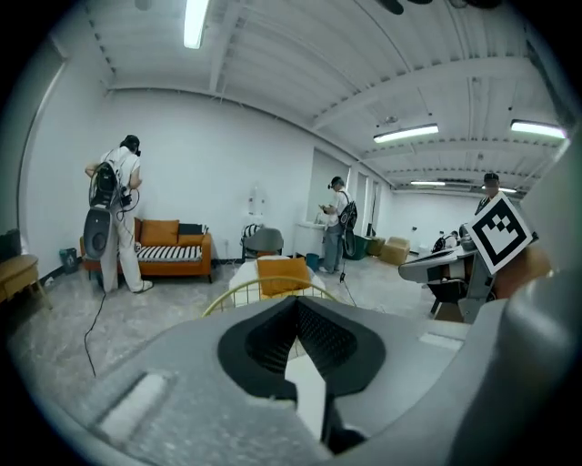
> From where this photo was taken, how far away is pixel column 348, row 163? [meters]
3.38 m
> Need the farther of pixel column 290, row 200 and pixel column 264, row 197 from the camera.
Pixel column 290, row 200
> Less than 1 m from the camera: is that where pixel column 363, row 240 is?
No
